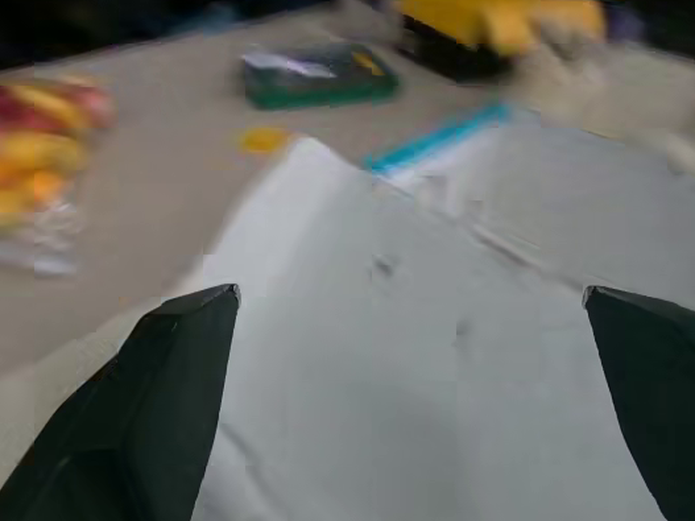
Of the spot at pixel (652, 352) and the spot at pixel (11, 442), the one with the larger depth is the spot at pixel (11, 442).
